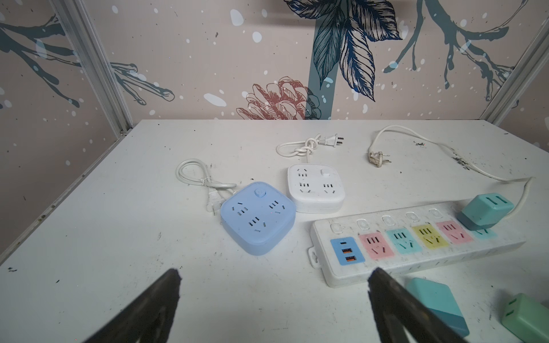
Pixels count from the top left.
When adding a border on one side to centre the long white power strip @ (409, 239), which side is left without a border, left or right?
left
Which side edge, left or right, would the teal cube plug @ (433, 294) leave the frame through if it took the longest horizontal path out?
left
In a right-to-left scan of the image, is the long white power strip met before or after the midpoint?
before
